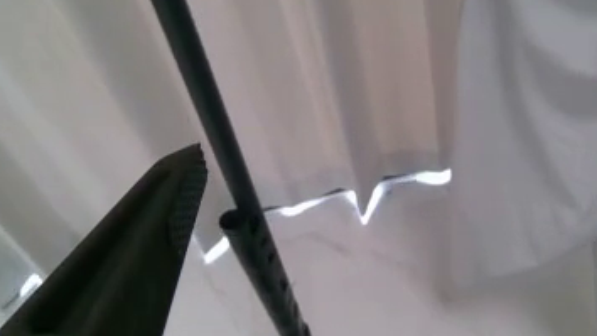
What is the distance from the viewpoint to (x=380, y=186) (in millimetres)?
1494

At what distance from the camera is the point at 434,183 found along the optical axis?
1469 mm

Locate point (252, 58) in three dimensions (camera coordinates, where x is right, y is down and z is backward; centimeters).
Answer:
(-9.4, -23.5, -120.6)

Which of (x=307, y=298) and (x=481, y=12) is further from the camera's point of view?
(x=307, y=298)

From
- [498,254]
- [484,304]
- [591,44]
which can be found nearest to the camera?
[591,44]

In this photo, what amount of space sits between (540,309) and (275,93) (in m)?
0.764

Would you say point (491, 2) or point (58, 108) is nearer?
point (491, 2)

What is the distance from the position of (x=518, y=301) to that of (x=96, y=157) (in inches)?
40.11

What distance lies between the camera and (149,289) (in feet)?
0.434

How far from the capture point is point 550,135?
0.554 meters

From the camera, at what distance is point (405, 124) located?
1.387 meters

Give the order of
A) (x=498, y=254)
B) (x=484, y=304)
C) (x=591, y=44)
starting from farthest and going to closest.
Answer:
(x=484, y=304) → (x=498, y=254) → (x=591, y=44)

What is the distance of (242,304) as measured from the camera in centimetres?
135.2

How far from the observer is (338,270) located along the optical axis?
1360mm

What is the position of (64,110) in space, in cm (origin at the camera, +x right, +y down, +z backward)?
(-48.5, -12.1, -123.5)

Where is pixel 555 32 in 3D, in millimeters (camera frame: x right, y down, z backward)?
(237, -125, -482)

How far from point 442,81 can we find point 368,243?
0.445 meters

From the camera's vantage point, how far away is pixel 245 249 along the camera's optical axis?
1.690 feet

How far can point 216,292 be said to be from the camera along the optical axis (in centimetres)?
139.6

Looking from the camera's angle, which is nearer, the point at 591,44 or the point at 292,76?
the point at 591,44

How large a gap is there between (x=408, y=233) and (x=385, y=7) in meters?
0.566

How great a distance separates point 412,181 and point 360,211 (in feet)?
0.587

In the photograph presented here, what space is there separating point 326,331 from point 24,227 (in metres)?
0.762
